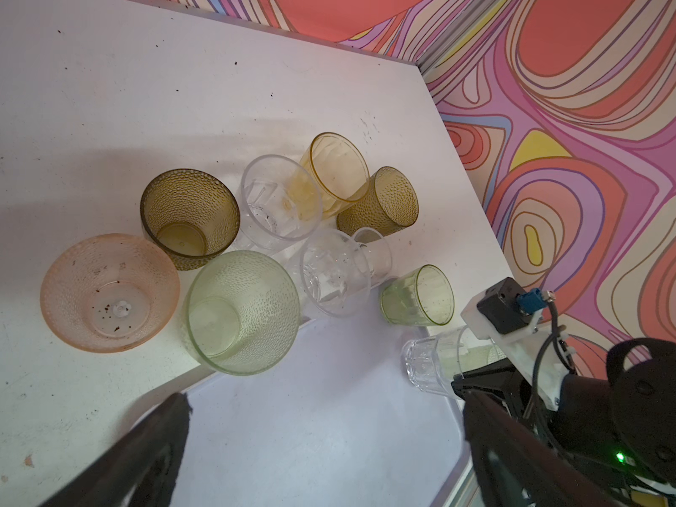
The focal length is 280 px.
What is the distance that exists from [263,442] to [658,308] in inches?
29.37

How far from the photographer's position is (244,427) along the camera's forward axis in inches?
10.59

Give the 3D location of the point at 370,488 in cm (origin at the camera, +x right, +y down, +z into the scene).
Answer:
(3.6, 24.8, 32.8)

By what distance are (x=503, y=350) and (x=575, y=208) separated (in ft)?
1.79

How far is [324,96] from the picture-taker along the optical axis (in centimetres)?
48.0

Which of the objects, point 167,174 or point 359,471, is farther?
point 359,471

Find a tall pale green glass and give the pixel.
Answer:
(242,307)

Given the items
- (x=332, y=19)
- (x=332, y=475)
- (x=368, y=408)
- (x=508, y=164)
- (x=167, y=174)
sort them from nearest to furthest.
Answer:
1. (x=167, y=174)
2. (x=332, y=475)
3. (x=368, y=408)
4. (x=332, y=19)
5. (x=508, y=164)

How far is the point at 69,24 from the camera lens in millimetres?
277

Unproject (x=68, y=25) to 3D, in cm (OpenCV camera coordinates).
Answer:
(-27.8, -21.9, 27.6)

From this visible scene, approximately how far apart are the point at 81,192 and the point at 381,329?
36.7 centimetres

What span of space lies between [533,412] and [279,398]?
8.88 inches

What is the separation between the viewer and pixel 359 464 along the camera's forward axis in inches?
12.89

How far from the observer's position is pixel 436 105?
2.576 ft

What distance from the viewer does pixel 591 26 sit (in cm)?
54.4

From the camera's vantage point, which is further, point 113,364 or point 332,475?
point 332,475

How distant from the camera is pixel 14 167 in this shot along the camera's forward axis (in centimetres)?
22.3

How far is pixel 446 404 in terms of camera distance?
1.431 ft
